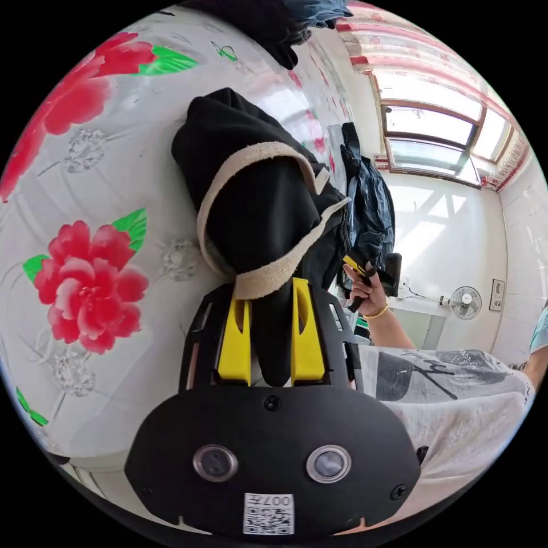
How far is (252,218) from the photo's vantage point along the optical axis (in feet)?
0.257

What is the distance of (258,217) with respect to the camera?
78 mm

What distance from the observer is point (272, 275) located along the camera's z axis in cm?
8.1
